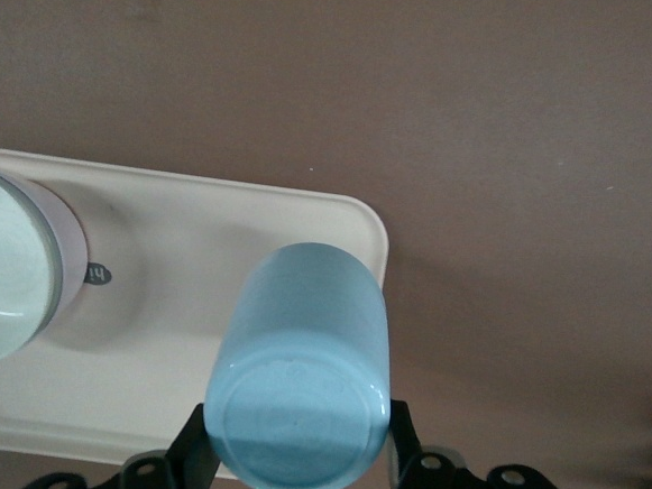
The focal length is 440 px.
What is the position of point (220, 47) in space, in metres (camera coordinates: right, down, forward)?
(-0.066, -0.123, 0.274)

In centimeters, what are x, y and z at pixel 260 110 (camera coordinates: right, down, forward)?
(-4.2, -8.6, 28.1)

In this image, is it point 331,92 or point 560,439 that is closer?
point 331,92

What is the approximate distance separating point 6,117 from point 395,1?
0.849 feet

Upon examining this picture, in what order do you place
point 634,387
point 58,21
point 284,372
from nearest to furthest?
1. point 284,372
2. point 58,21
3. point 634,387

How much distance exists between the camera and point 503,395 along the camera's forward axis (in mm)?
315

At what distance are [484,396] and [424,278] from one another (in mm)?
102

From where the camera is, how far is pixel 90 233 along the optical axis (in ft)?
0.97

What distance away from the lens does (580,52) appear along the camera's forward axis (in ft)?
0.89

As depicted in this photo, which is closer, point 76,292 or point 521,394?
point 76,292

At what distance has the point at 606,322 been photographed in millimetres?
303

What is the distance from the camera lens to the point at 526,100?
27.6 cm

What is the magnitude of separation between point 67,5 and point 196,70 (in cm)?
8.6

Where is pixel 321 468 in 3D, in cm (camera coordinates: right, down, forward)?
(-0.1, 6.7, 12.8)

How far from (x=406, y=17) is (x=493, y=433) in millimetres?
297

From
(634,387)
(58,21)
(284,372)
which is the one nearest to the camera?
(284,372)

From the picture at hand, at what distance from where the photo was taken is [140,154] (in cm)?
28.7

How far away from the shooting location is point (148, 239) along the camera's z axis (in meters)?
0.30

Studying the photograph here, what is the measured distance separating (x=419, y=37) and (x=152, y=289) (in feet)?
0.79

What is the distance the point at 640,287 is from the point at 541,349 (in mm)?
79

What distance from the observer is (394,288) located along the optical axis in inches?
11.86

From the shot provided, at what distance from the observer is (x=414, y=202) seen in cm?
29.0

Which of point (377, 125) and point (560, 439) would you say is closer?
point (377, 125)
